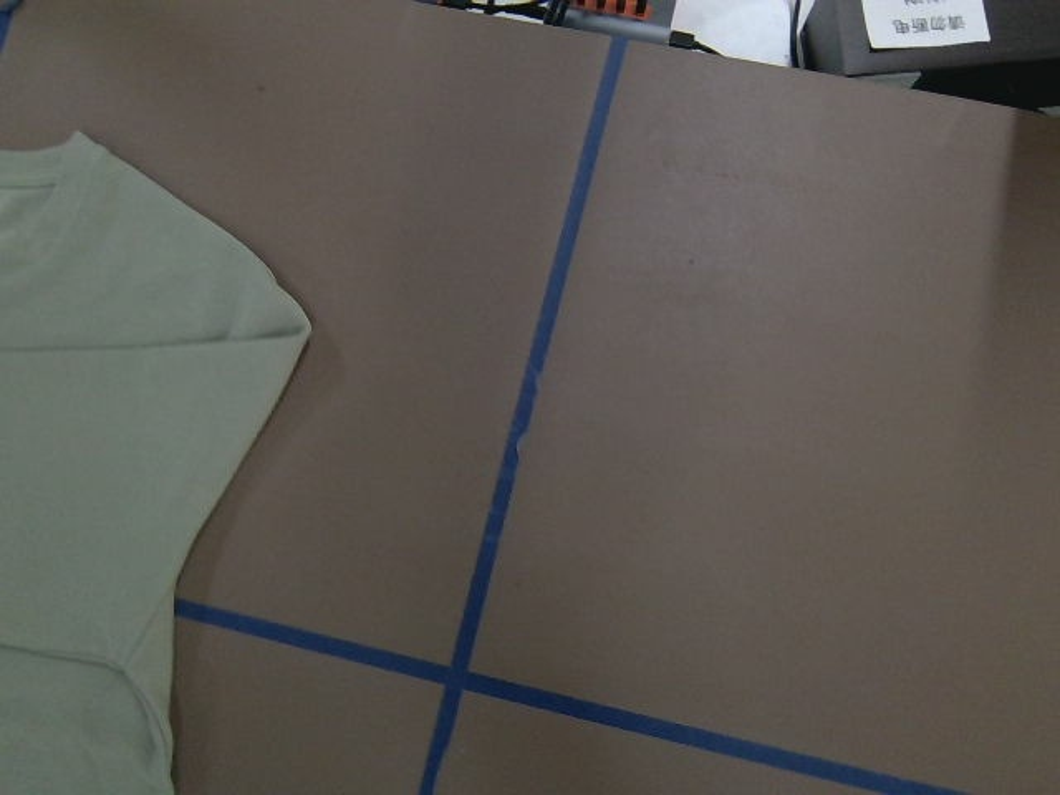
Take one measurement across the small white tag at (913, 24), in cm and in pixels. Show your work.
Real size ≈ 7.8 cm
Edges: (867, 24), (986, 24)
Apparent size = 986 − 867 = 119 px
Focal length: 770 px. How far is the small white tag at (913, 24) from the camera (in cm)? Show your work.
Depth = focal length × real size ÷ apparent size = 770 × 7.8 ÷ 119 = 50.5 cm
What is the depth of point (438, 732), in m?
0.418
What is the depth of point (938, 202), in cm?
45.5
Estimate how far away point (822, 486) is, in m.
0.431
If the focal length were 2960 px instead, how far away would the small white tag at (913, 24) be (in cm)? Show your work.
Depth = focal length × real size ÷ apparent size = 2960 × 7.8 ÷ 119 = 194.0 cm
